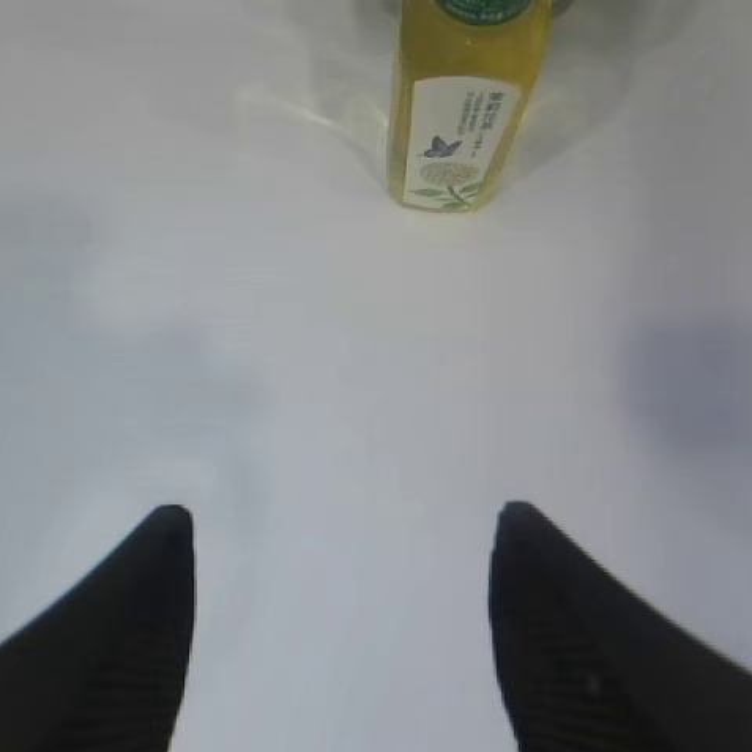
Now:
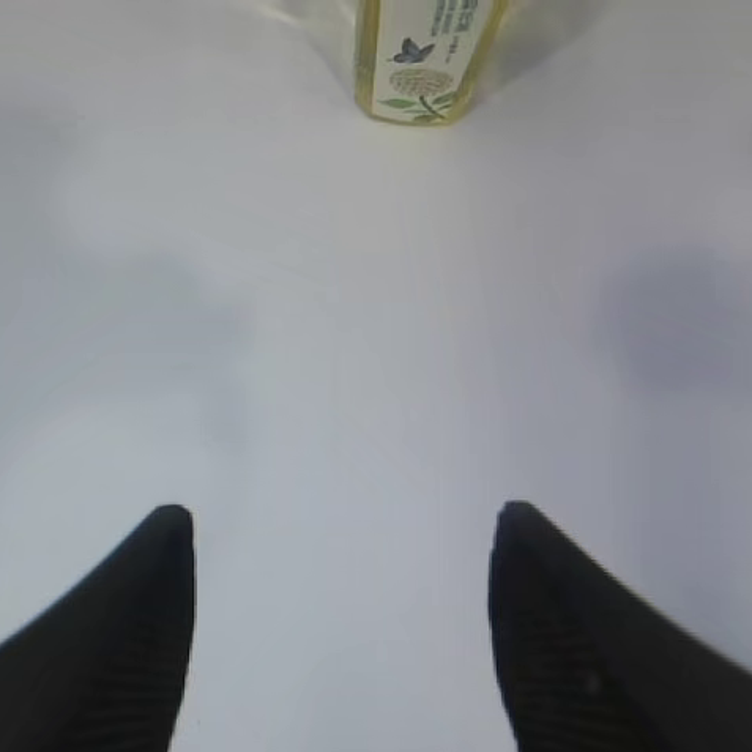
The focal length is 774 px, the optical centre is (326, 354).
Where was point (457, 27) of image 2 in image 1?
[482, 126]
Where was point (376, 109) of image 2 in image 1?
[406, 198]
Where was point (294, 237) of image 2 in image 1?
[331, 315]
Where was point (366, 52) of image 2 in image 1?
[398, 148]
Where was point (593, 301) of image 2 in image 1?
[618, 374]
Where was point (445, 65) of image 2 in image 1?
[471, 159]
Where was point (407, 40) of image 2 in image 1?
[436, 137]
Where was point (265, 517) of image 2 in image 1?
[305, 584]
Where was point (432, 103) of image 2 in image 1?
[460, 192]
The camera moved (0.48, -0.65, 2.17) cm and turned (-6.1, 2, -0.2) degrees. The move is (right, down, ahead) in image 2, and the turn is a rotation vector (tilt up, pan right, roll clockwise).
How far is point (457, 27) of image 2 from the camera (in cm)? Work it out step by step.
In image 1: (482, 126)
Lens distortion: small
Without the rotation = (482, 126) rotated by (6.1, -2, 0.2) degrees = (460, 36)
Shift in y = 36 − 27 = 9 px, too small to triangulate
Estimated depth ≈ 31.1 cm
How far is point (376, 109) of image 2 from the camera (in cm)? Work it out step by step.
In image 1: (406, 198)
Lens distortion: small
Without the rotation = (406, 198) rotated by (6.1, -2, 0.2) degrees = (381, 111)
Shift in x = 381 − 376 = 5 px, too small to triangulate
Estimated depth ≈ 39.1 cm
